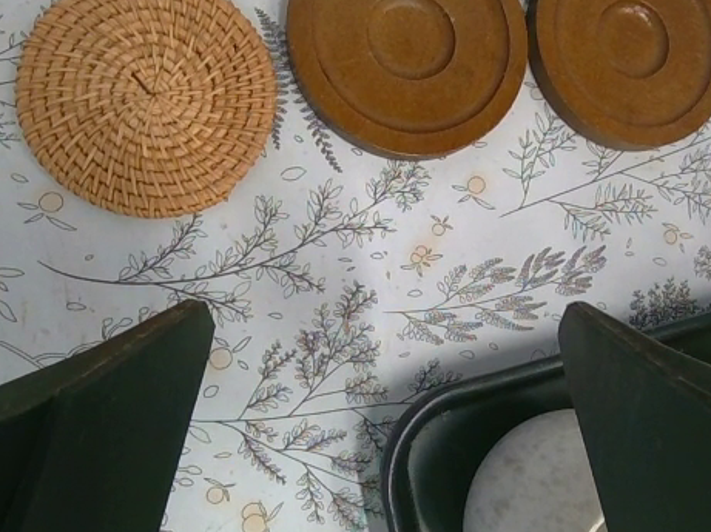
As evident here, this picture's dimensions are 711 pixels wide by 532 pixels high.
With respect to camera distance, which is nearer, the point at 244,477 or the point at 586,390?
the point at 586,390

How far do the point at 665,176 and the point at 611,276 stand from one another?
60 mm

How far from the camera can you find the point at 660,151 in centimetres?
29.0

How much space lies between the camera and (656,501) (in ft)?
0.31

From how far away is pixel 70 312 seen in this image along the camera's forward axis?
240 mm

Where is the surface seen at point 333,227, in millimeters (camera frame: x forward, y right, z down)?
(259, -9, -17)

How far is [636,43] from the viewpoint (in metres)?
0.28

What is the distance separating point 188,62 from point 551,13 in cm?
16.4

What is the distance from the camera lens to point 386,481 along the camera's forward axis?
238mm

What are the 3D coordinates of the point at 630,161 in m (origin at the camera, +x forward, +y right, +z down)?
(0.286, 0.136, -0.052)

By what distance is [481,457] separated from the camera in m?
0.27

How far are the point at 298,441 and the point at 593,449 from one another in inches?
6.01

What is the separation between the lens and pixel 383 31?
0.849 ft

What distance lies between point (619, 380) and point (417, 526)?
0.17m

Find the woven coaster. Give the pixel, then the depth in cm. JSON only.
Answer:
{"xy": [144, 90], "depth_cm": 24.0}

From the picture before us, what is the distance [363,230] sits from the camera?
0.26 m

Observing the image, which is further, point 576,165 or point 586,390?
point 576,165

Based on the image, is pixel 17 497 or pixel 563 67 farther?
pixel 563 67
